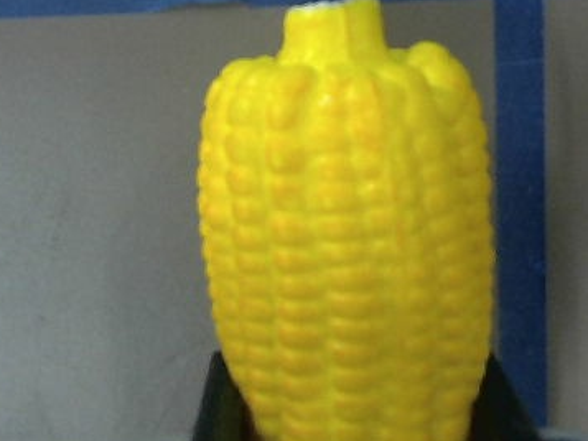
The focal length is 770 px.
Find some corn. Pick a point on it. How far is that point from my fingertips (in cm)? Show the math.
Where the fingertips would meet: at (351, 396), depth ~ 16.0 cm
Corn: at (345, 175), depth ~ 11.5 cm
Ahead = object depth - fingertip depth = 11.5 - 16.0 = -4.5 cm
Right of the fingertips ~ -0.4 cm
Down from the fingertips ~ -5.0 cm
Total distance = sqrt(ahead**2 + right**2 + down**2) = sqrt((-4.5)**2 + (-0.4)**2 + (-5.0)**2) = 6.7 cm
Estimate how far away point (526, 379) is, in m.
0.167
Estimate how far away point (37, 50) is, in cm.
16.5
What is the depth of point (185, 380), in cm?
17.3
